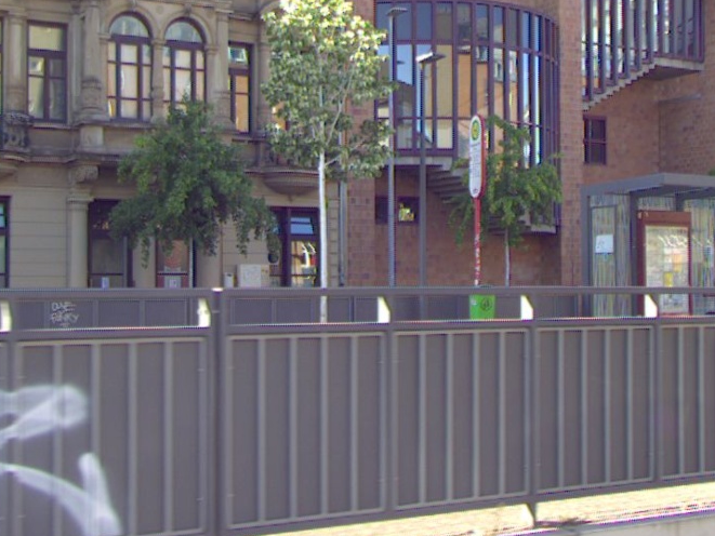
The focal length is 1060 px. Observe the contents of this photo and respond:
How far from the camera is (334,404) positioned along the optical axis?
13.1 feet

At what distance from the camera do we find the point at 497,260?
36.6 meters

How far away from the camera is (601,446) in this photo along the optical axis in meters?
4.68

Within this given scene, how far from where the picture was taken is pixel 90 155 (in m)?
26.6

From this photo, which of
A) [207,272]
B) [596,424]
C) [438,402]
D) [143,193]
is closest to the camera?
[438,402]

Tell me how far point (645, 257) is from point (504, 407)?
16552 mm

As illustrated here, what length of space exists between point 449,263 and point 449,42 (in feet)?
23.0

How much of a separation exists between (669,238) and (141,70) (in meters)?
14.5

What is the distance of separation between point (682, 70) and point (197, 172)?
87.6 ft

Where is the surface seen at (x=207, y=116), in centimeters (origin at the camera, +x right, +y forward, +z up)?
(-411, 2852, 396)

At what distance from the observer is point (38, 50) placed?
2737 cm

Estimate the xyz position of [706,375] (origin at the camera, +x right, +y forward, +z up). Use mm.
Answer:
(1600, 5031, -474)

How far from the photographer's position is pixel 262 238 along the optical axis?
3059cm

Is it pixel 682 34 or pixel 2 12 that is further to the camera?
pixel 682 34

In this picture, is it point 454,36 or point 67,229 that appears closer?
point 67,229

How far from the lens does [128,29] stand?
90.5 feet

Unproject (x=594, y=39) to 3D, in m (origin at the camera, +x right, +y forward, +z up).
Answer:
(8.58, 39.49, 8.03)

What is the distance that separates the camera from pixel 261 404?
385cm

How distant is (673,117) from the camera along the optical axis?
43056mm

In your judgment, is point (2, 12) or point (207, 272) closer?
point (2, 12)

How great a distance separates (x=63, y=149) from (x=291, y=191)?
707 cm

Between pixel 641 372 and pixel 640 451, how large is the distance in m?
0.34

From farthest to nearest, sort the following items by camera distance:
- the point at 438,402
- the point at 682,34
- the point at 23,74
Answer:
1. the point at 682,34
2. the point at 23,74
3. the point at 438,402
